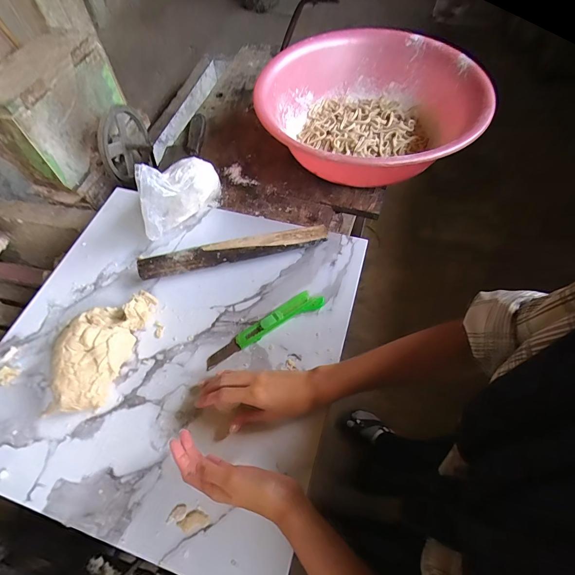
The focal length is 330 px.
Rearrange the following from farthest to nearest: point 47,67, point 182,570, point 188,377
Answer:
point 47,67 → point 188,377 → point 182,570

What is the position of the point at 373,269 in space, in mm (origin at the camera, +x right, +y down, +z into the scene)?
(436, -92, 1678)

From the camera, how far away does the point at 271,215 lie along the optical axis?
61.4 cm

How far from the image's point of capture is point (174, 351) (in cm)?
48.2

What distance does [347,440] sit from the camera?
1145mm

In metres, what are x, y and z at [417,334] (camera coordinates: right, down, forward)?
(0.156, 0.057, 0.400)

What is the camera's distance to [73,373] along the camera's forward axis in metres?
0.428

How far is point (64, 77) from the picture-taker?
81.5cm

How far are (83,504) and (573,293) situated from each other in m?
0.547

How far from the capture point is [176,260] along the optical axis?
20.44 inches

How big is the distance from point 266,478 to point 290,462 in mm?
83

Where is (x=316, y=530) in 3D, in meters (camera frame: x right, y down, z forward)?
(0.026, 0.219, 0.299)

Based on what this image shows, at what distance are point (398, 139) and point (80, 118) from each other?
2.694 feet

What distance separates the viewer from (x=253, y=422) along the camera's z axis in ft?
1.349

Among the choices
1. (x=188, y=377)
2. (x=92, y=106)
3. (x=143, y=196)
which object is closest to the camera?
(x=188, y=377)

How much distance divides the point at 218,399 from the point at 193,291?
19.0 cm

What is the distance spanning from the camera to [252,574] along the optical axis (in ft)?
1.175

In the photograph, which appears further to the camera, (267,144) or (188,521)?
(267,144)

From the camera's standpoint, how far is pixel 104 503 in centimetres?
39.4

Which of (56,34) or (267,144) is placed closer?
(267,144)

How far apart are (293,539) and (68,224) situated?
37.14 inches

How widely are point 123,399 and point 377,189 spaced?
54.3 centimetres

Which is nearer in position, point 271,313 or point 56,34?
point 271,313
